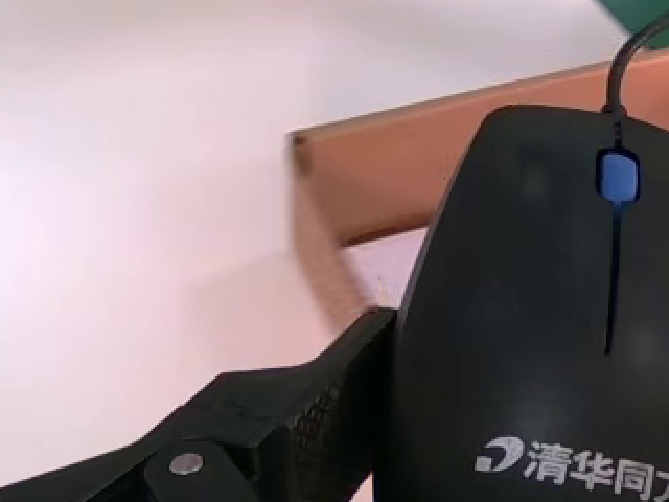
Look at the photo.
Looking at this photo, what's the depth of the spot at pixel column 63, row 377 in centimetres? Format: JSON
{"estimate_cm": 29.5}
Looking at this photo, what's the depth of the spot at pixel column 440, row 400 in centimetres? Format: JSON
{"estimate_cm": 12.9}
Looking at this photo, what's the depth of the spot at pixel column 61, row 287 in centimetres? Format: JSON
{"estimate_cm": 31.7}
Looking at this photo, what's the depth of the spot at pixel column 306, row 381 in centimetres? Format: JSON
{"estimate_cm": 13.4}
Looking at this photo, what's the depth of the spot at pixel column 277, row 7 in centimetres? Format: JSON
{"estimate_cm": 42.6}
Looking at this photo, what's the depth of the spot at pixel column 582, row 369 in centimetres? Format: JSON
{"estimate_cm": 12.2}
